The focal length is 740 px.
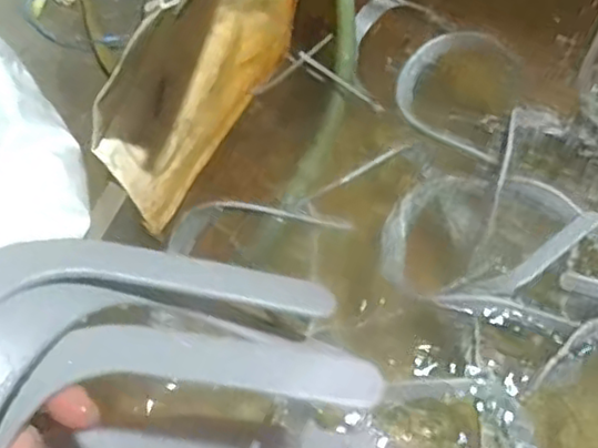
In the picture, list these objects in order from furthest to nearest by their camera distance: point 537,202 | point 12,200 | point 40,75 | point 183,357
point 40,75
point 537,202
point 12,200
point 183,357

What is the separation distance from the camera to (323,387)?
30.6cm

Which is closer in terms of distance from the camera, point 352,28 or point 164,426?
point 164,426

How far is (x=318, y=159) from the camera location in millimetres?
832

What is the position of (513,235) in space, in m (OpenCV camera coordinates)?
(0.212, 0.012, 0.734)

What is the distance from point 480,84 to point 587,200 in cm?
18.0

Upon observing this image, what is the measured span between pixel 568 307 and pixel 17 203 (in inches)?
20.12

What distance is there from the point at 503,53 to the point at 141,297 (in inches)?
25.76

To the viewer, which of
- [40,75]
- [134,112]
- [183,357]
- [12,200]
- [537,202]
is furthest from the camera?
[40,75]

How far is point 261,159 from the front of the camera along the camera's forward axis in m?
0.887

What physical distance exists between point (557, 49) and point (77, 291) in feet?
2.372

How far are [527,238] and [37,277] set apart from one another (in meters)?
0.541

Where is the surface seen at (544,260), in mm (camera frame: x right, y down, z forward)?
(232, 34, 703)

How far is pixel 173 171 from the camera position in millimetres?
676

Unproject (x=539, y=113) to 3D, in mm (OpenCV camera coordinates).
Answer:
(257, -118, 794)

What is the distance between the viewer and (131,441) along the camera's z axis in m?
0.426

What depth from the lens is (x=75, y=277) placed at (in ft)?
1.001

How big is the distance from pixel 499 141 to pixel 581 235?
0.133 m

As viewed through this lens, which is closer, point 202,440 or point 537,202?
point 202,440

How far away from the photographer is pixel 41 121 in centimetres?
62.1

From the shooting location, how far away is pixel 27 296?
297 mm

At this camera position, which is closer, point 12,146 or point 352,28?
point 12,146

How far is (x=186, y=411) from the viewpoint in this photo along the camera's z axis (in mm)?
437
